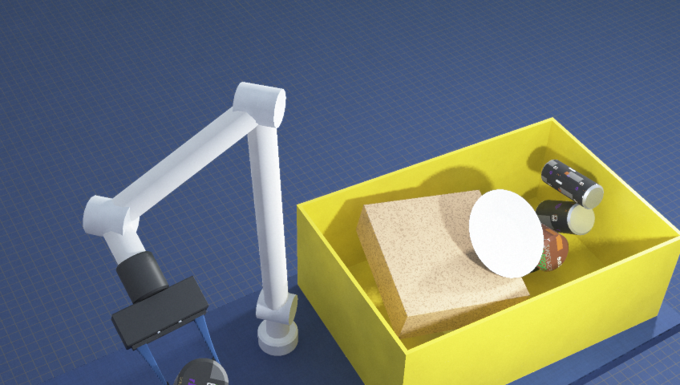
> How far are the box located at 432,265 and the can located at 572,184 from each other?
1.1 ft.
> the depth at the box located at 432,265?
5.8 ft.
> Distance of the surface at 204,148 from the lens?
4.6 ft.
